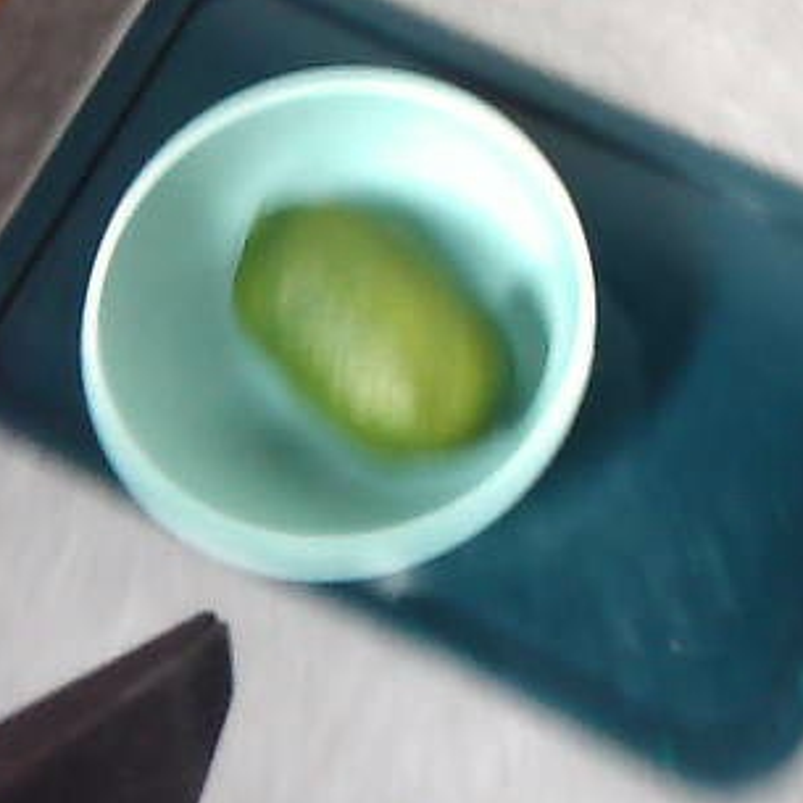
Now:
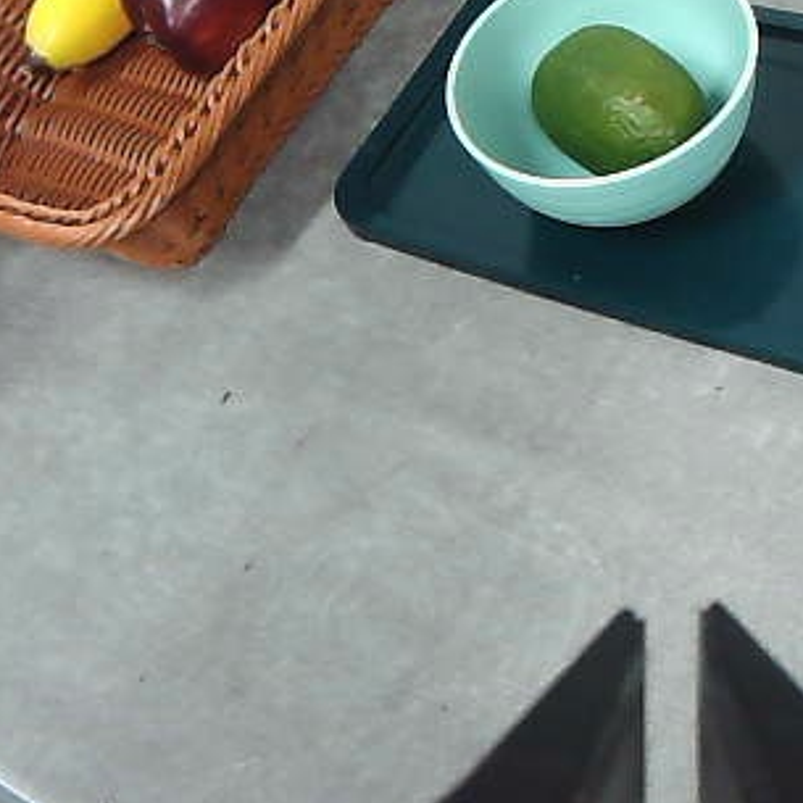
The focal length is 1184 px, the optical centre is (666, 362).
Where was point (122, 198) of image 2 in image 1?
out of view
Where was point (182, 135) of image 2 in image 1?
out of view
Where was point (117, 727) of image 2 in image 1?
out of view
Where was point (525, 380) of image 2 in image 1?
[232, 724]
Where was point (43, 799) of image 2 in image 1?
out of view
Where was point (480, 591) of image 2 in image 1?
out of view
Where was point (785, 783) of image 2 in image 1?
on the gripper
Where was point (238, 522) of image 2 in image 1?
out of view
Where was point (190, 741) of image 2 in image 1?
out of view
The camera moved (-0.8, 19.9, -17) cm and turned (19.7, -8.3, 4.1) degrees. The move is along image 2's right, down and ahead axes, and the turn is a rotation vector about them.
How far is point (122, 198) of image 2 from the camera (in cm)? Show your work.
In image 1: out of view, so can't triangulate
Depth by eye ≈ 45.0 cm
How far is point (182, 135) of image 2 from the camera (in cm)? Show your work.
In image 1: out of view, so can't triangulate
Depth by eye ≈ 46.3 cm
